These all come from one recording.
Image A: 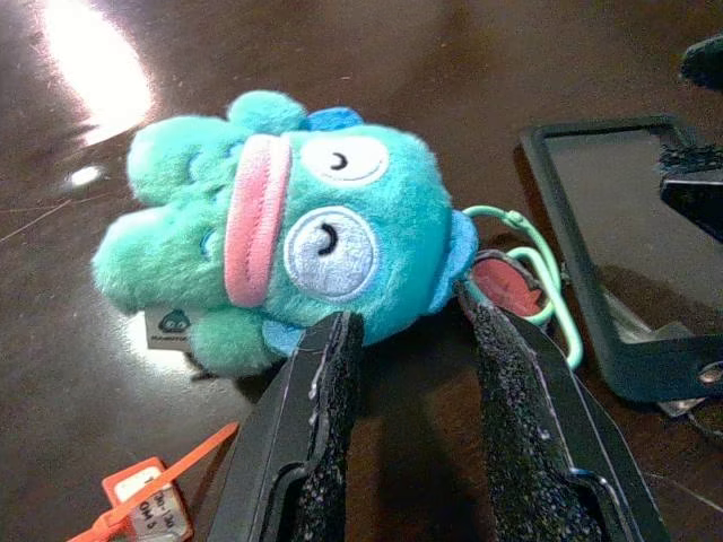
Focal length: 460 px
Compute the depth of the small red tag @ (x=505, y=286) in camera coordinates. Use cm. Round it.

15 centimeters.

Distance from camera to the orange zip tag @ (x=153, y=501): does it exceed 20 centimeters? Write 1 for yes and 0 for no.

0

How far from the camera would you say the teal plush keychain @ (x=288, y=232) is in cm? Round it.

11 centimeters.

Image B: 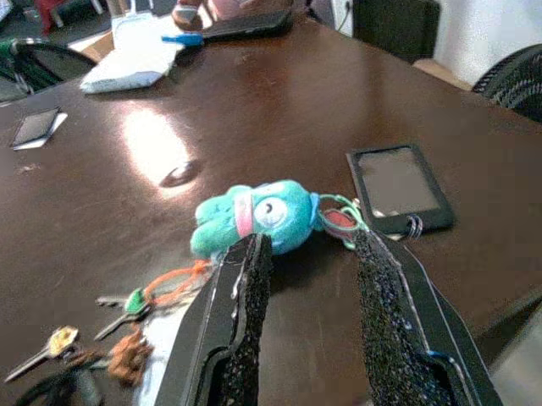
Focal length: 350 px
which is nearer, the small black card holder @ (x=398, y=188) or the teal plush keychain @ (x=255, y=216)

The teal plush keychain is in front.

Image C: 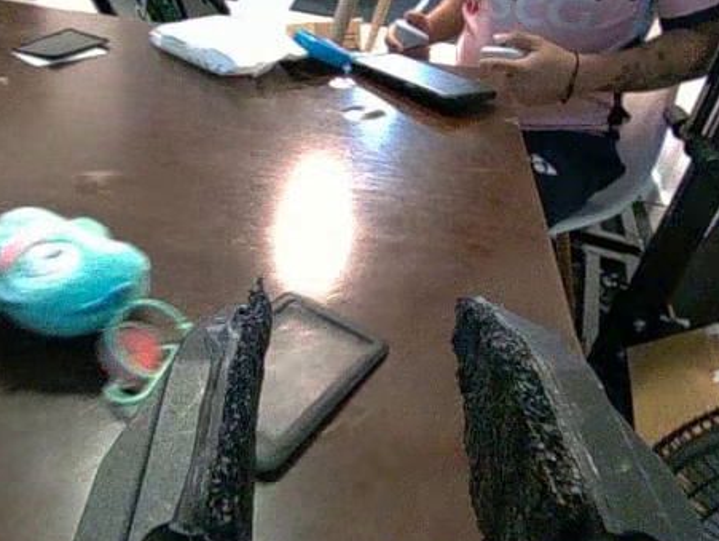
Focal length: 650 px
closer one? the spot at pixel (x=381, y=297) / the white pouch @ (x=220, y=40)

That would be the spot at pixel (x=381, y=297).

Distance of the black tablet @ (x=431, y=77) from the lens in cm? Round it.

68 centimeters.

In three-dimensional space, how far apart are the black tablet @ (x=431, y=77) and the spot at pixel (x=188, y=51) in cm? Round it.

The distance is about 25 centimeters.

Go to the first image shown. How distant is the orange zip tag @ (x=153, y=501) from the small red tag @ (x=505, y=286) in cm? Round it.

11 centimeters

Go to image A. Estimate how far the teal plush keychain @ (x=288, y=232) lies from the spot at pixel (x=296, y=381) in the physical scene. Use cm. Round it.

I'd say 4 centimeters.

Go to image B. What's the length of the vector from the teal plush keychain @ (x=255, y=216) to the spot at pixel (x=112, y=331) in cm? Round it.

I get 12 centimeters.

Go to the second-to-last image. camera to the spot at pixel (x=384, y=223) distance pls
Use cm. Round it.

Depth: 25 centimeters.

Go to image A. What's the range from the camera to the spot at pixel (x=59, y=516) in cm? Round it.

Its depth is about 11 centimeters.

